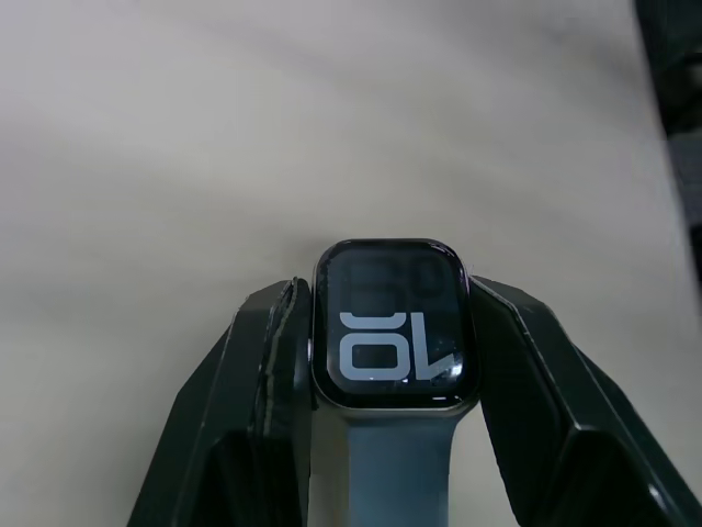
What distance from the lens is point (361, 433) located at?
0.09 meters

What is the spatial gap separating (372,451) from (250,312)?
0.04 metres

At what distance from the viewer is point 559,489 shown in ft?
0.20

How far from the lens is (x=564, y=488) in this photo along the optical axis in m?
0.06

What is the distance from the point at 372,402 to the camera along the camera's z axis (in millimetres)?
81

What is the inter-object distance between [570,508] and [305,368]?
48 mm

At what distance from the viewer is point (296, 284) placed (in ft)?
0.30

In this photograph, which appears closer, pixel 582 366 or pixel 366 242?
pixel 582 366

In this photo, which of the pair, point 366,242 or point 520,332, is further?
point 366,242

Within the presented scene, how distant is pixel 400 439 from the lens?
0.09m

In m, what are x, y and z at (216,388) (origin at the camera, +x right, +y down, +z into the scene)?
(-0.019, 0.018, 0.061)

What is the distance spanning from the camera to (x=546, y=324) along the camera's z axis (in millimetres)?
71

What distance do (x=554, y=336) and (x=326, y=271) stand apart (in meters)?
0.05

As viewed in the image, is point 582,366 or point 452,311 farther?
point 452,311

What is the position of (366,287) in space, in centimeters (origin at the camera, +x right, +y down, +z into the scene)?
(0.4, 0.5, 9.2)

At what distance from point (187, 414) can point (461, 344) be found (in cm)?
5.3

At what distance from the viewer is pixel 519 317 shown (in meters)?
0.07
